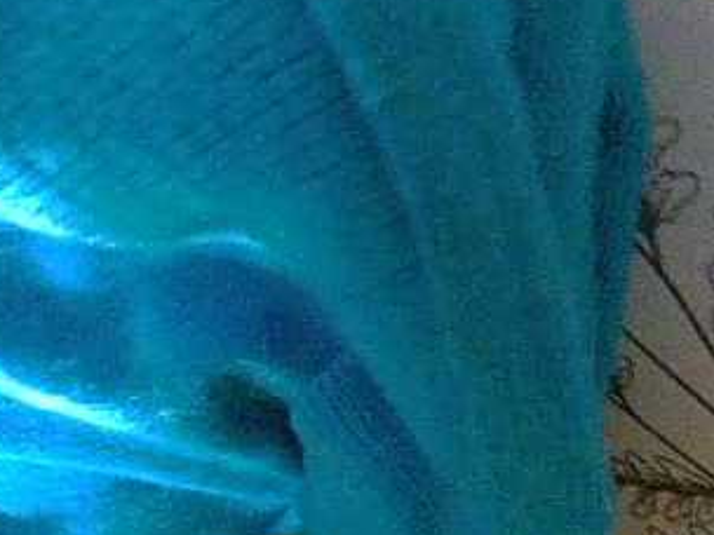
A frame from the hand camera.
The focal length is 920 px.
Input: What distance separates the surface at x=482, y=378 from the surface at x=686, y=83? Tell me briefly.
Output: Roughly 2.4 centimeters.
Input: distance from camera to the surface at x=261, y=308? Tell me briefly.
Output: It's 7.5 centimeters away.
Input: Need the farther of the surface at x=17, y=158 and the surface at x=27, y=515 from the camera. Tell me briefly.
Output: That's the surface at x=27, y=515.
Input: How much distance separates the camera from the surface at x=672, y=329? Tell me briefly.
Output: 7.1 centimeters, roughly.
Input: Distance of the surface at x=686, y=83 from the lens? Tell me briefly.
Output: Its depth is about 6.1 centimeters.
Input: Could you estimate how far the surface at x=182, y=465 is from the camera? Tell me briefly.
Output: I'd say 8.8 centimeters.
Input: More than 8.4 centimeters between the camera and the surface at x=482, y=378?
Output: nope
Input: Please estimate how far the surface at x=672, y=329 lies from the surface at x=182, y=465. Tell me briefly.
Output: Around 4.6 centimeters, point to point.
